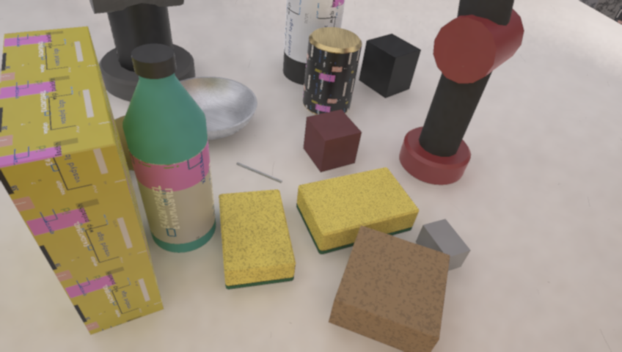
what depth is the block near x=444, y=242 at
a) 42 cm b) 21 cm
a
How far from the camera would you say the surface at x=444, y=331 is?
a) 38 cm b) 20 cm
a
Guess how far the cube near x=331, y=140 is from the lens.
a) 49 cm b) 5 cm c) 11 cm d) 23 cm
a
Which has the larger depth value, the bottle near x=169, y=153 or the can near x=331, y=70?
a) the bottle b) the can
b
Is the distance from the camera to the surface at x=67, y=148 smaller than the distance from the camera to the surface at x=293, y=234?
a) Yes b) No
a
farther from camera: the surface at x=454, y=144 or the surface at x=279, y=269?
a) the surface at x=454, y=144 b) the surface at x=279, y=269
a
